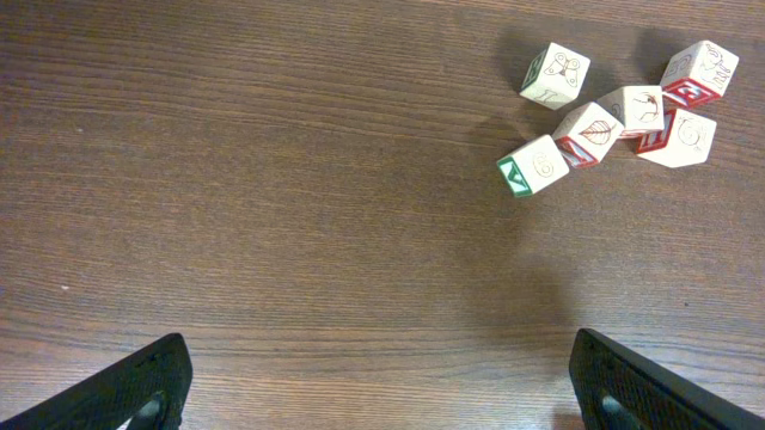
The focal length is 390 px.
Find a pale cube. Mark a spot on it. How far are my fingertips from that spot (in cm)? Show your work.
Where the fingertips would meet: pixel (379, 353), depth ≈ 9.5 cm
Pale cube: pixel (556, 73), depth ≈ 25.9 cm
Forward = object depth − fingertip depth = 25.9 − 9.5 = 16.4 cm
Right of the fingertips ≈ 11.7 cm
Down from the fingertips ≈ -13.0 cm
Distance = √(forward² + right² + down²) = √(16.4² + 11.7² + (-13.0)²) = 24.0 cm
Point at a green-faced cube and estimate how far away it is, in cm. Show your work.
Pixel: (532, 166)
Opposite edges: (507, 182), (558, 152)
Size in pixels = √((558 − 507)² + (182 − 152)²) = 59 px
True size ≈ 3.9 cm
Depth = focal length × true size / size in pixels = 390 × 3.9 / 59 = 25.8 cm
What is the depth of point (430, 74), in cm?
28.4
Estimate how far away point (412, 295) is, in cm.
27.8
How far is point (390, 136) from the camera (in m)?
0.280
